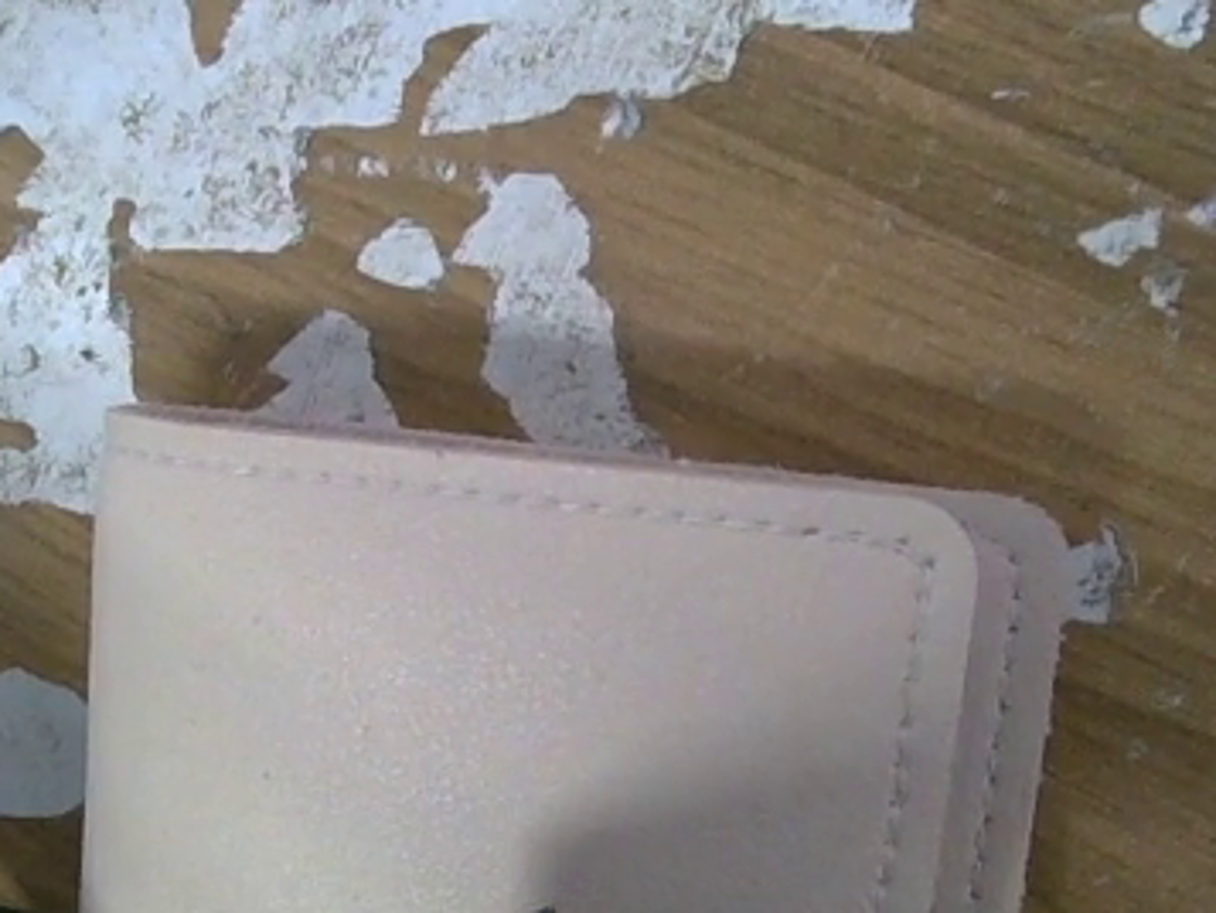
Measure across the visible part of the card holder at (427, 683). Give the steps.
Physical size ~ 7.8 cm
Opposite edges: (81, 884), (1018, 904)
Size in the image = sqrt((1018 - 81)**2 + (904 - 884)**2) = 937 px
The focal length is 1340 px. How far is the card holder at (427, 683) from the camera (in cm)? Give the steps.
Distance = focal length * physical size / size in the image = 1340 * 7.8 / 937 = 11.2 cm
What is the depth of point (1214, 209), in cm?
9.6
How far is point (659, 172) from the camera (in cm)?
11.0
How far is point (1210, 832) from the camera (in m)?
0.100
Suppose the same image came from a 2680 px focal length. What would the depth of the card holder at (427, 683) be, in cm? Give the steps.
Distance = focal length * physical size / size in the image = 2680 * 7.8 / 937 = 22.3 cm
